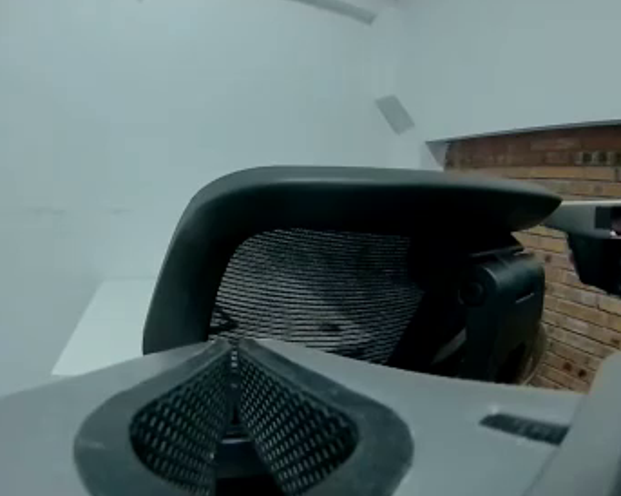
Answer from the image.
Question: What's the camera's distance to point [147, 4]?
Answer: It's roughly 730 mm from the lens.

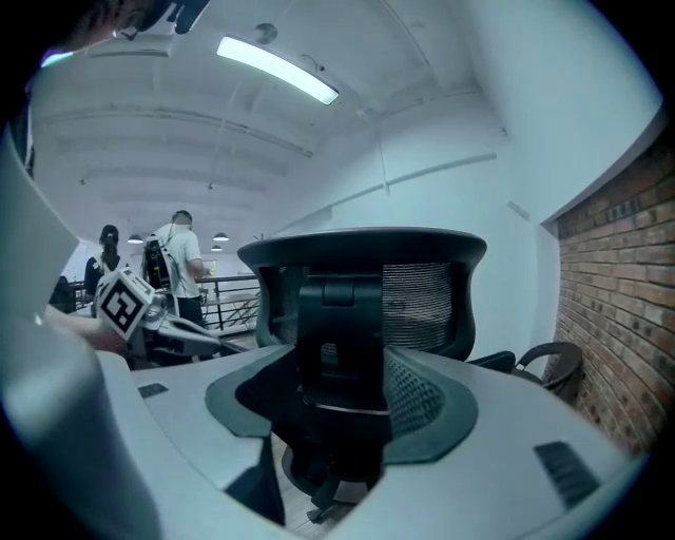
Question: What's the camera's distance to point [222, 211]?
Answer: It's roughly 4390 mm from the lens.

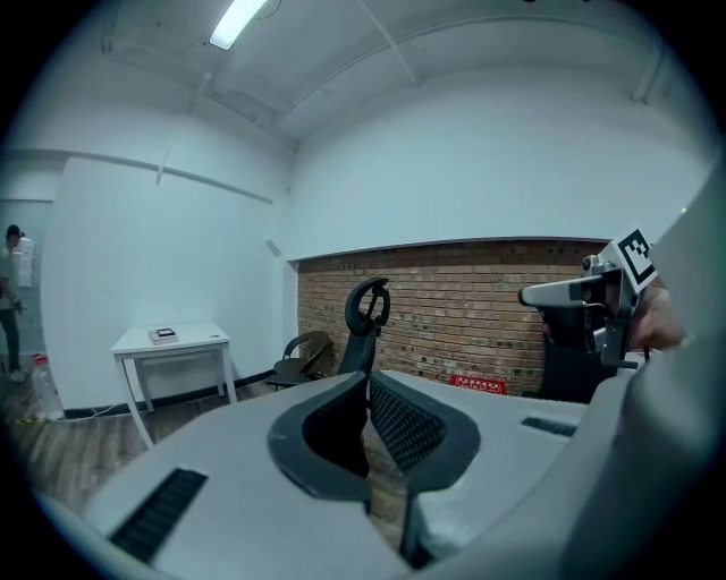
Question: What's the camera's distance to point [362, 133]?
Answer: It's roughly 1377 mm from the lens.

